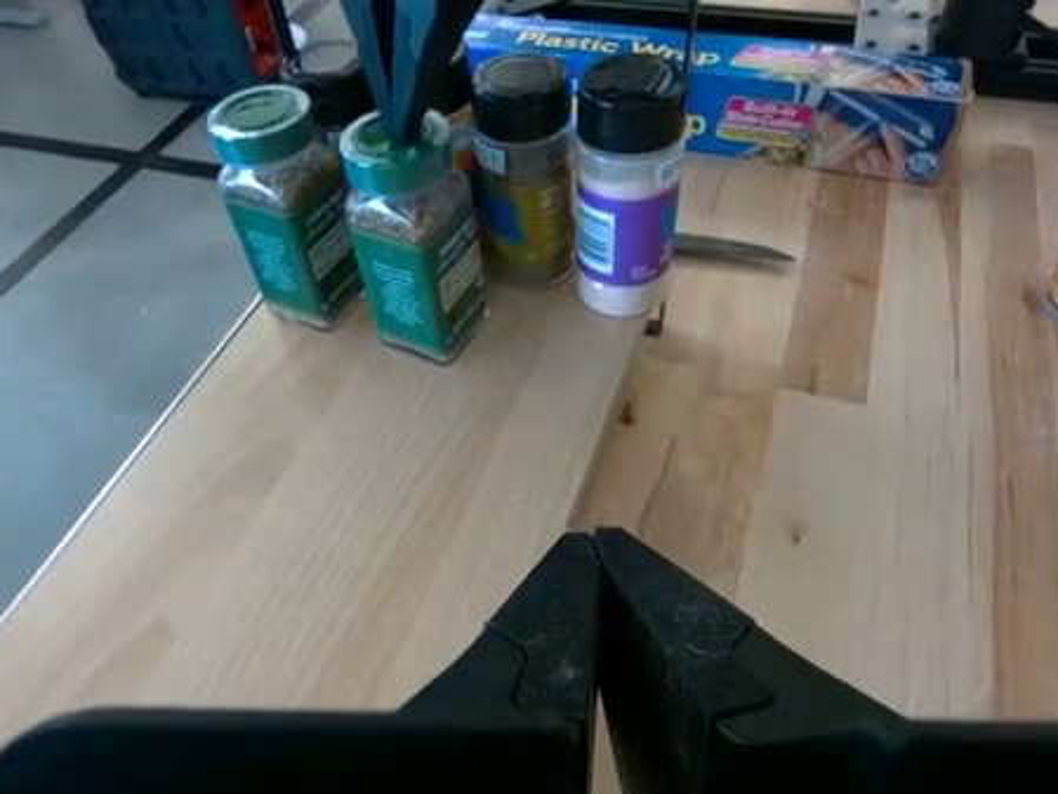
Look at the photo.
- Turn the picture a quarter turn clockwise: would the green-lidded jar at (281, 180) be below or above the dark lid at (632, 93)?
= above
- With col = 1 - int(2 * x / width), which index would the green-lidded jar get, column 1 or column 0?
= column 1
